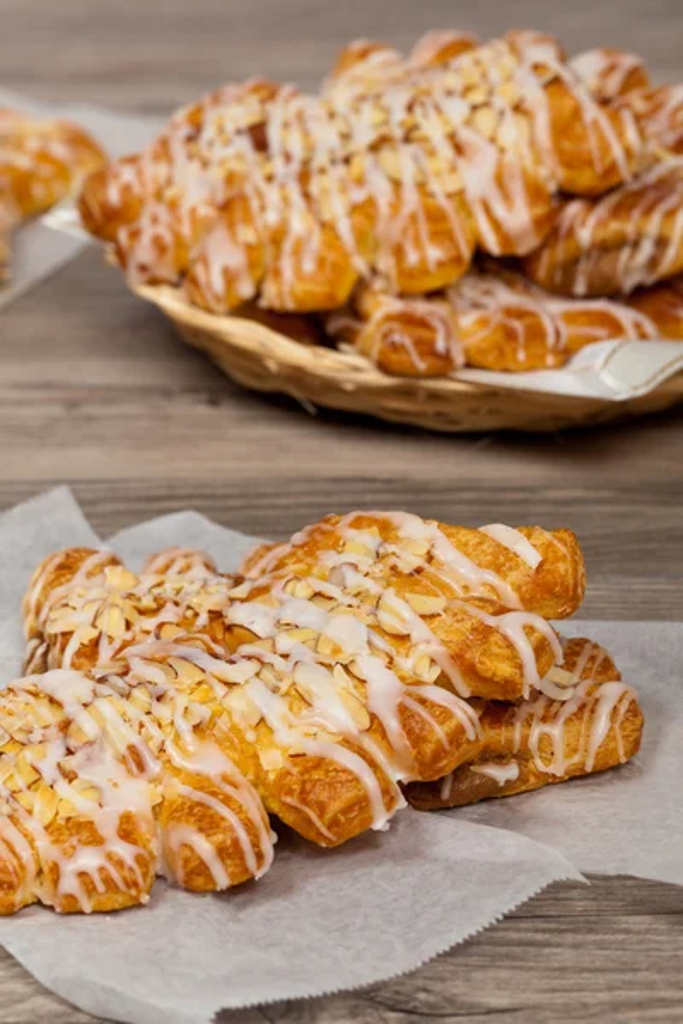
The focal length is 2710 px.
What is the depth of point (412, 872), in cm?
50.1
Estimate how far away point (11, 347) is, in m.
0.77
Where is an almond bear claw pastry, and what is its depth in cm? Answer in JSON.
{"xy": [362, 176], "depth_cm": 68.6}
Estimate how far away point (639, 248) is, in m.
0.68
